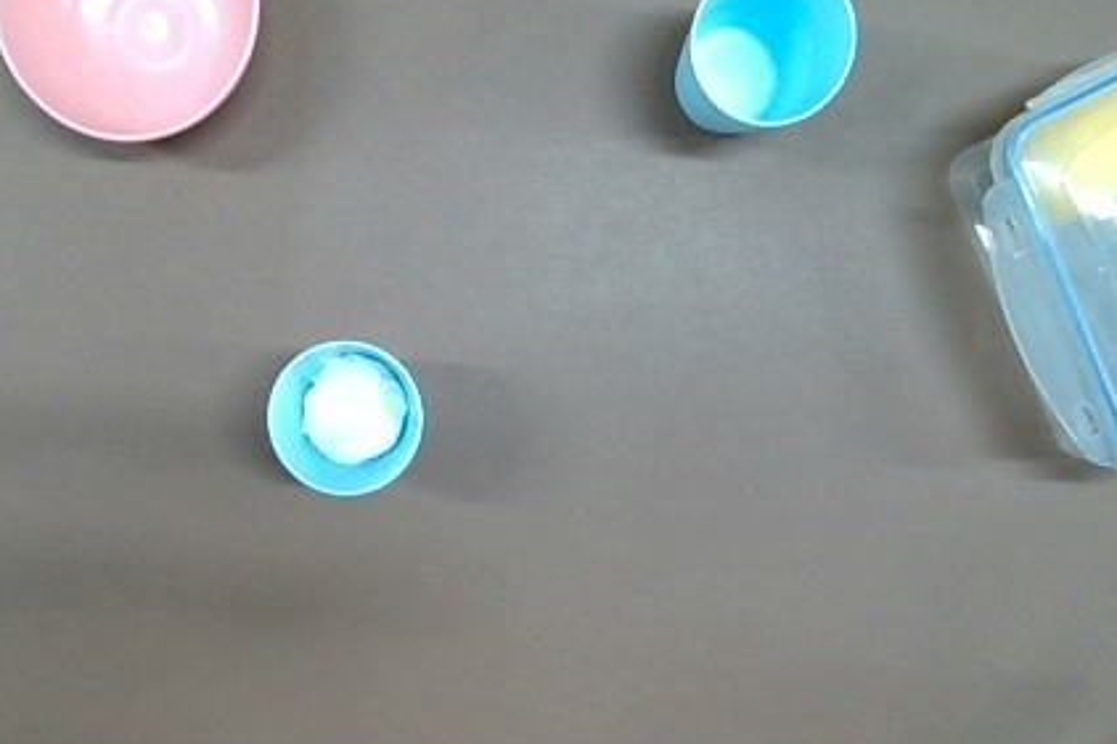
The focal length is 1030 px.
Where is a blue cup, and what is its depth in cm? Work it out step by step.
Pixel: (771, 43)
Endpoints: (692, 22), (845, 73)
Size in pixels = √((845 − 692)² + (73 − 22)²) = 161 px
Real size ≈ 8.2 cm
Depth = focal length × real size / size in pixels = 1030 × 8.2 / 161 = 52.5 cm
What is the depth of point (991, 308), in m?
0.558
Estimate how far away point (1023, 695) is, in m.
0.594
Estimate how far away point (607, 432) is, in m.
0.575
